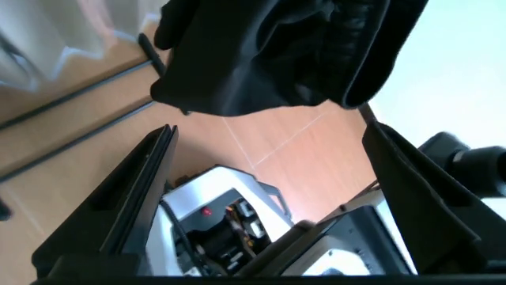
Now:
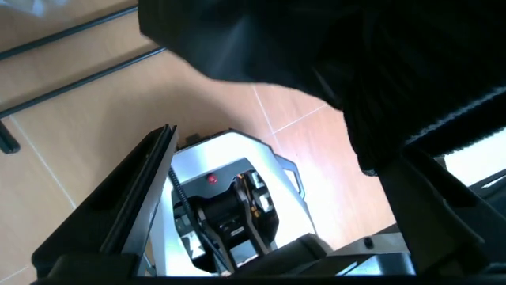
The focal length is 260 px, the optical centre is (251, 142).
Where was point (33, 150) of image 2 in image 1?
[25, 214]
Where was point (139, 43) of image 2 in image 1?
[125, 103]
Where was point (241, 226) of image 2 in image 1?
[239, 251]
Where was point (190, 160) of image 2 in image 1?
[185, 197]
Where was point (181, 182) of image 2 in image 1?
[179, 218]
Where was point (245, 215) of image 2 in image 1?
[241, 243]
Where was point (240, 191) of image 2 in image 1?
[233, 221]
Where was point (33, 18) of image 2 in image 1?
[27, 93]
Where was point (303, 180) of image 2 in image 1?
[287, 202]
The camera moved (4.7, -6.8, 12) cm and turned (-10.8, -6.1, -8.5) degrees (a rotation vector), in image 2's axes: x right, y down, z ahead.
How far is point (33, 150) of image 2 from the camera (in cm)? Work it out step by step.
Same point in image 1: (25, 214)
Lens distortion: small
Corrected for the turn = (25, 214) rotated by (10.8, 6.1, 8.5) degrees = (70, 131)
Parallax in x = 70 - 33 = 37 px
Pixels from centre = 70 - 251 = -181 px
Depth = (focal length · move right - pixels from centre · move ahead) / parallax = (260 · 4.7 - (-181) · 12) / 37 = (1222 - (-2172)) / 37 = 3394 / 37 = 91.7 cm
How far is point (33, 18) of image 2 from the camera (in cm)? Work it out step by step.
Same point in image 1: (27, 93)
Lens distortion: small
Corrected for the turn = (27, 93) rotated by (10.8, 6.1, 8.5) degrees = (72, 15)
Parallax in x = 72 - 33 = 39 px
Pixels from centre = 72 - 251 = -179 px
Depth = (focal length · move right - pixels from centre · move ahead) / parallax = (260 · 4.7 - (-179) · 12) / 39 = (1222 - (-2148)) / 39 = 3370 / 39 = 86.4 cm
